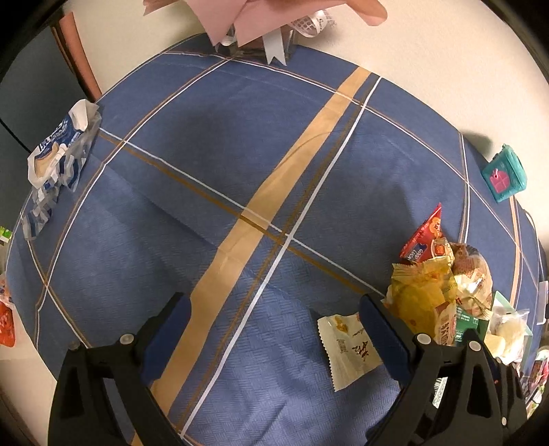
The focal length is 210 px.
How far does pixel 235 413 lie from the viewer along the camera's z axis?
0.126 metres

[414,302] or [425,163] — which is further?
[425,163]

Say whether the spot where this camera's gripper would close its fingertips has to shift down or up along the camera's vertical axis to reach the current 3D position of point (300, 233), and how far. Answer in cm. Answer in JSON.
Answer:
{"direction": "up", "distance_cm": 3.6}

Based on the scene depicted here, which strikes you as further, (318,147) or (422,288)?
(318,147)

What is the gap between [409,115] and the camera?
242 millimetres

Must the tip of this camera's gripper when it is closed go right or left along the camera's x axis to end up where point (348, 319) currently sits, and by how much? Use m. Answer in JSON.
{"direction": "right", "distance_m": 0.056}

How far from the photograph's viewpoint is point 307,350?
0.479ft

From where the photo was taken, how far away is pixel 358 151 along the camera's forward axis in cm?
20.6

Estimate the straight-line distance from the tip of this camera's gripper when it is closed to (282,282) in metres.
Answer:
0.032

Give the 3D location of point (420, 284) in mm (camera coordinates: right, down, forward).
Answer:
(96, 32, 111)

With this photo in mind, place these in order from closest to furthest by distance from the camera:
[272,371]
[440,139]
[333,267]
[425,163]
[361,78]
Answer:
[272,371] → [333,267] → [425,163] → [440,139] → [361,78]

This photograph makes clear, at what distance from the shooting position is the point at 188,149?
0.194 m

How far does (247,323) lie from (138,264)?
10.7cm

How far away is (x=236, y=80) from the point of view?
0.236 metres

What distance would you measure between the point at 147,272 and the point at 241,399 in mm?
132

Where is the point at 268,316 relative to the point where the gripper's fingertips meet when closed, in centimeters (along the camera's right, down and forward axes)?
(-0.3, 2.6, 2.2)

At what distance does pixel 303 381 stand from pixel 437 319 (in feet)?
0.362

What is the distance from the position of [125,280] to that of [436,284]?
0.802 feet

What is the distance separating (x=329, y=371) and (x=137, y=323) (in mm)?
167

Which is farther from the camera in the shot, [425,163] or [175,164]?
[425,163]

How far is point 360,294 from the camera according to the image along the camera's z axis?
161 mm

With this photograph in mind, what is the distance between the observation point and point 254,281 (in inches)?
6.30

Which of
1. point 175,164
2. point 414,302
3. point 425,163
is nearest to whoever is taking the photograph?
point 414,302

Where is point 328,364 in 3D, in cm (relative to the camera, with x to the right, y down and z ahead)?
(4.4, 10.3, 14.3)

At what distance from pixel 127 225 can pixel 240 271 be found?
0.395ft

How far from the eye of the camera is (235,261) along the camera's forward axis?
164mm

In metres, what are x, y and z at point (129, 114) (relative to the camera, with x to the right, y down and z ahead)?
(-0.208, -0.174, 0.213)
